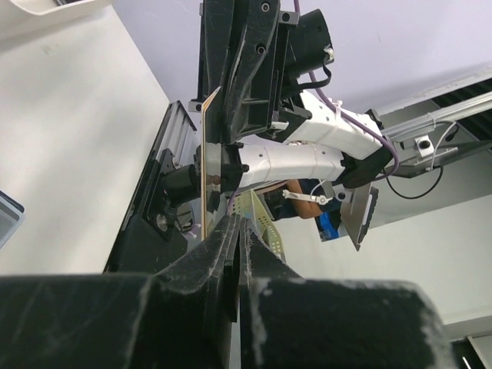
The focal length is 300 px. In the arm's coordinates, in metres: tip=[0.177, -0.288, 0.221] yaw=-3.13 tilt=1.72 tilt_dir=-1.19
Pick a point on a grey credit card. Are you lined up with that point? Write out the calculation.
Grey credit card: pixel (11, 209)
Spot straight below the gripper: left of the picture
Gap right in the picture ≈ -0.032 m, after correcting for the viewing angle (in raw pixels, the point is right of the landing spot)
Gap up in the picture ≈ 0.077 m
Picture right, in the arm's axes = (cos(yaw), sin(yaw)) = (cos(-3.13), sin(-3.13)) = (-1.000, -0.012)
Picture up, in the arm's axes = (-sin(yaw), cos(yaw)) = (0.012, -1.000)
Move = gap right × picture right + gap up × picture up = -0.032 × (-1.000, -0.012) + 0.077 × (0.012, -1.000) = (0.033, -0.077) m
New position = tip + move = (0.177, -0.288) + (0.033, -0.077) = (0.210, -0.365) m
Length of the move = √(0.033² + (-0.077)²) = 0.084 m
Lined up (within 0.02 m)? 0.084 ≥ 0.02, so no
